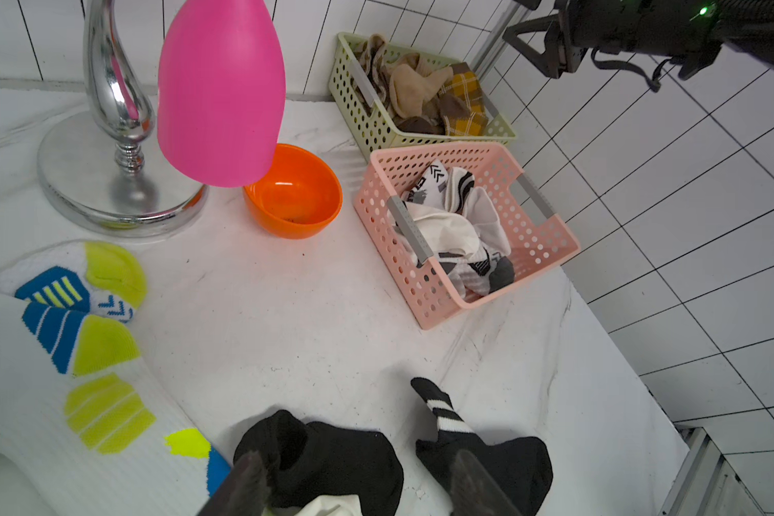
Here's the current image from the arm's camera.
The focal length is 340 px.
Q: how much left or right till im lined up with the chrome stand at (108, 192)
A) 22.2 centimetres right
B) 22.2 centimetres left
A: B
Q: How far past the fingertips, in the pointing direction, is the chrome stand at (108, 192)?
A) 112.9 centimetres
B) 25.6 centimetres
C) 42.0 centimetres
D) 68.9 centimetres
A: B
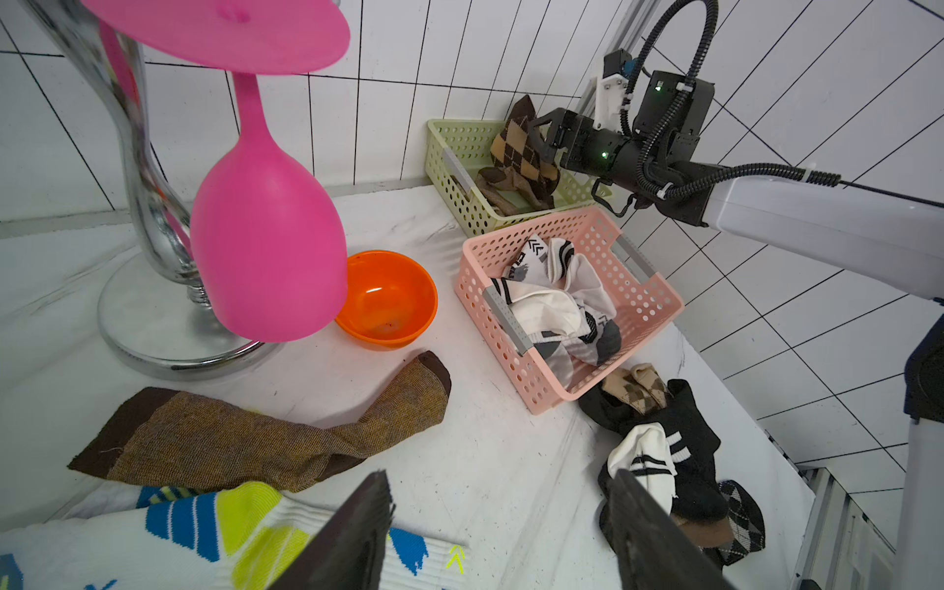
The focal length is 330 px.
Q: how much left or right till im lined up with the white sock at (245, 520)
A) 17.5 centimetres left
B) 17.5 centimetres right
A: A
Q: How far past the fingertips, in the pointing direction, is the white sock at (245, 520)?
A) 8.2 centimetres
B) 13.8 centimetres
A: A
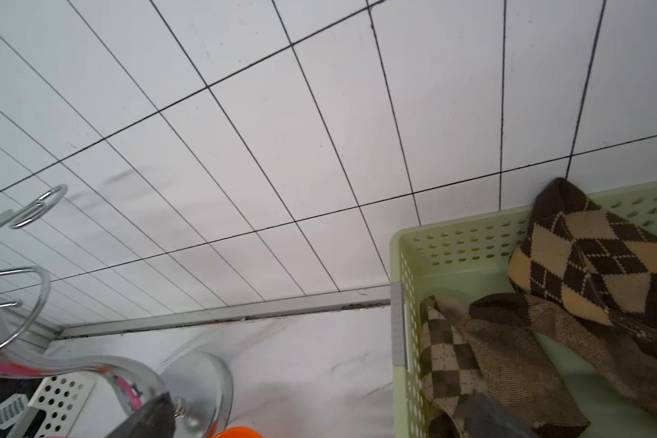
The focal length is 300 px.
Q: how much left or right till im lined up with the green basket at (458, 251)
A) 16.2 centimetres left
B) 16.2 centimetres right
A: B
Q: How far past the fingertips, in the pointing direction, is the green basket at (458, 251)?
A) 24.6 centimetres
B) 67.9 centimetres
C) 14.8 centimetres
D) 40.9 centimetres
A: A
